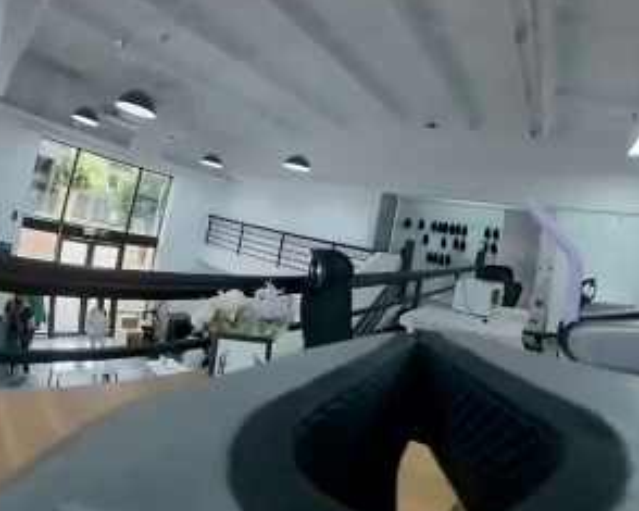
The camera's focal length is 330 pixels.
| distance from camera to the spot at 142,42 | 4.34 m |
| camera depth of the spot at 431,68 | 3.64 m |
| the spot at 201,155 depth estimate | 8.15 m |
